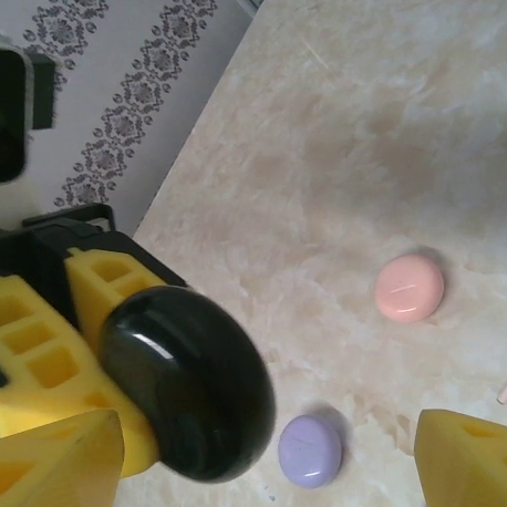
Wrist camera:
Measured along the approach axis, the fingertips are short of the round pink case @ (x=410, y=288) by 7.5 inches.
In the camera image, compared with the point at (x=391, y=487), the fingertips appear higher.
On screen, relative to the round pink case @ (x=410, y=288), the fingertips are lower.
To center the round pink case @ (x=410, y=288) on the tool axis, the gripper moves 3.8 inches right and 2.7 inches down.
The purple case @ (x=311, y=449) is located 9.0 inches from the end effector's fingertips.
